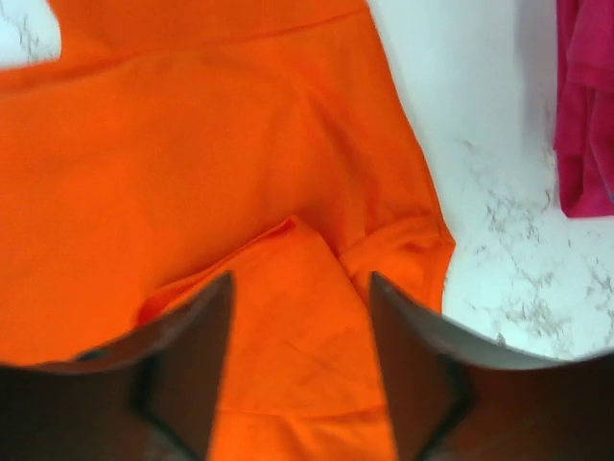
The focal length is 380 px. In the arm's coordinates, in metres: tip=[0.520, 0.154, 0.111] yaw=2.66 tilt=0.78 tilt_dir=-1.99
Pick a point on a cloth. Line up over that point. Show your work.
Cloth: pixel (199, 138)
Going straight down, the gripper lands at: (310, 252)
Error right in the image ~ -0.068 m
Error up in the image ~ 0.070 m
Image right, in the arm's axes = (cos(yaw), sin(yaw)) = (cos(2.66), sin(2.66)) = (-0.886, 0.463)
Image up, in the arm's axes = (-sin(yaw), cos(yaw)) = (-0.463, -0.886)
Move = error right * image right + error up * image up = -0.068 * (-0.886, 0.463) + 0.070 * (-0.463, -0.886) = (0.028, -0.094) m
New position = tip + move = (0.520, 0.154) + (0.028, -0.094) = (0.548, 0.060) m
Length of the move = sqrt(0.028**2 + (-0.094)**2) = 0.098 m
Already lined up (within 0.02 m)? 0.098 >= 0.02, so no
